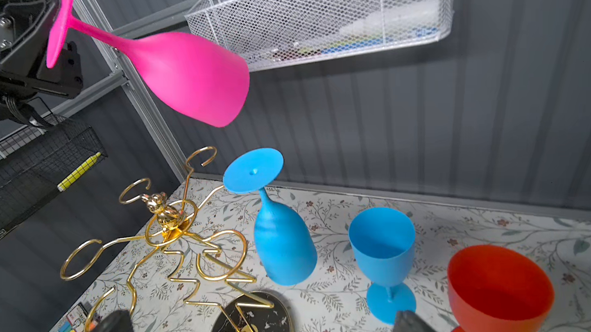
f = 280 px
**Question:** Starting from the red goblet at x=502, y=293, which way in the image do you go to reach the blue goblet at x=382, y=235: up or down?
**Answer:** Up.

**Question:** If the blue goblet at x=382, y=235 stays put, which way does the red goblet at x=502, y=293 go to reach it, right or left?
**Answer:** Left.

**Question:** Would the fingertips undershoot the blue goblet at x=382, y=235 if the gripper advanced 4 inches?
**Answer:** Yes.

